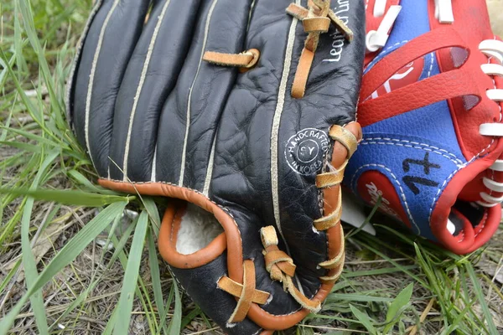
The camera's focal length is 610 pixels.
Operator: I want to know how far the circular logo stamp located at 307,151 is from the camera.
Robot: 32.5 centimetres.
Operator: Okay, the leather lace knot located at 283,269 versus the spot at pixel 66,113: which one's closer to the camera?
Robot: The leather lace knot located at 283,269.
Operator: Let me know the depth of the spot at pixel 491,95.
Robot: 34.9 centimetres.
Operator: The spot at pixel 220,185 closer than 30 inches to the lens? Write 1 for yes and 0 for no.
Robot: 1
